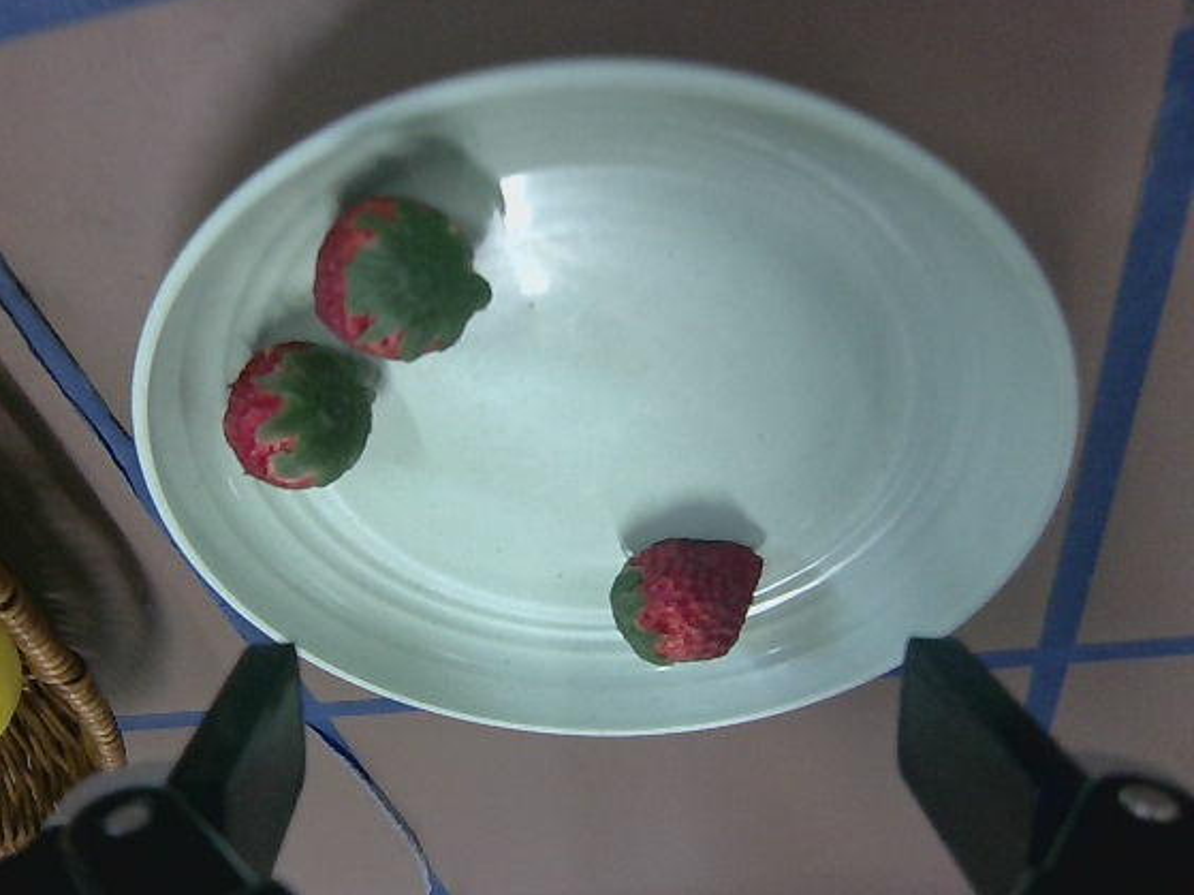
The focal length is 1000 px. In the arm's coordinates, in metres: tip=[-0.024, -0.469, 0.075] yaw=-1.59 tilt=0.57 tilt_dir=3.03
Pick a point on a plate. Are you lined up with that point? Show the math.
Plate: at (763, 332)
Spot straight below the gripper: (605, 348)
Offset right in the picture ≈ 0.032 m
Offset up in the picture ≈ 0.006 m
Picture right, in the arm's axes = (cos(yaw), sin(yaw)) = (cos(-1.59), sin(-1.59)) = (-0.019, -1.000)
Picture up, in the arm's axes = (-sin(yaw), cos(yaw)) = (1.000, -0.019)
Move = offset right × picture right + offset up × picture up = 0.032 × (-0.019, -1.000) + 0.006 × (1.000, -0.019) = (0.005, -0.032) m
Goal = tip + move = (-0.024, -0.469) + (0.005, -0.032) = (-0.019, -0.501) m
Distance to move = √(0.005² + (-0.032)²) = 0.032 m
Lined up (within 0.02 m)? 0.032 ≥ 0.02, so no
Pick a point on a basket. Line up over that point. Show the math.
Basket: at (63, 735)
Spot straight below the gripper: (605, 348)
Offset right in the picture ≈ -0.166 m
Offset up in the picture ≈ -0.150 m
Picture right, in the arm's axes = (cos(yaw), sin(yaw)) = (cos(-1.59), sin(-1.59)) = (-0.019, -1.000)
Picture up, in the arm's axes = (-sin(yaw), cos(yaw)) = (1.000, -0.019)
Move = offset right × picture right + offset up × picture up = -0.166 × (-0.019, -1.000) + (-0.150) × (1.000, -0.019) = (-0.147, 0.169) m
Goal = tip + move = (-0.024, -0.469) + (-0.147, 0.169) = (-0.171, -0.300) m
Distance to move = √((-0.147)² + 0.169²) = 0.224 m
Lined up before moving (within 0.02 m)? 0.224 ≥ 0.02, so no
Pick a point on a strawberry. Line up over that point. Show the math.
Strawberry: at (398, 287)
Spot straight below the gripper: (605, 348)
Offset right in the picture ≈ -0.038 m
Offset up in the picture ≈ 0.032 m
Picture right, in the arm's axes = (cos(yaw), sin(yaw)) = (cos(-1.59), sin(-1.59)) = (-0.019, -1.000)
Picture up, in the arm's axes = (-sin(yaw), cos(yaw)) = (1.000, -0.019)
Move = offset right × picture right + offset up × picture up = -0.038 × (-0.019, -1.000) + 0.032 × (1.000, -0.019) = (0.033, 0.037) m
Goal = tip + move = (-0.024, -0.469) + (0.033, 0.037) = (0.009, -0.432) m
Distance to move = √(0.033² + 0.037²) = 0.050 m
Lined up before moving (within 0.02 m)? 0.050 ≥ 0.02, so no
